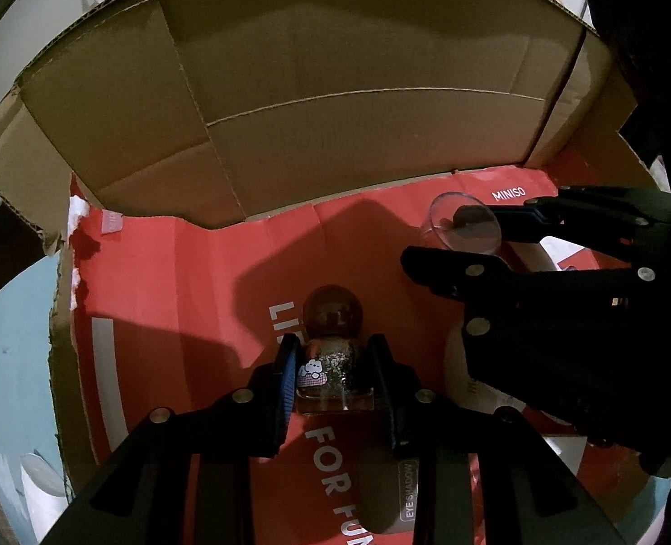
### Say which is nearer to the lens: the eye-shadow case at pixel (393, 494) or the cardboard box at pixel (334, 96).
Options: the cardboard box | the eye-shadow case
the eye-shadow case

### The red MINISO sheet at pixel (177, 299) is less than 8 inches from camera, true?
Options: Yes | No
Yes

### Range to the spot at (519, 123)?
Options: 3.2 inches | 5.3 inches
5.3 inches

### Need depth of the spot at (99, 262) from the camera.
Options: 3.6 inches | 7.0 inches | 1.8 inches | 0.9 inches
3.6 inches

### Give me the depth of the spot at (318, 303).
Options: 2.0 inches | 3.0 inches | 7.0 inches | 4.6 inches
4.6 inches

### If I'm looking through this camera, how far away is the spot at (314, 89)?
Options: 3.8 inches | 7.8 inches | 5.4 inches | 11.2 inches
3.8 inches

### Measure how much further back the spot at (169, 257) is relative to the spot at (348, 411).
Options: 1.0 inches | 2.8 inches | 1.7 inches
1.0 inches

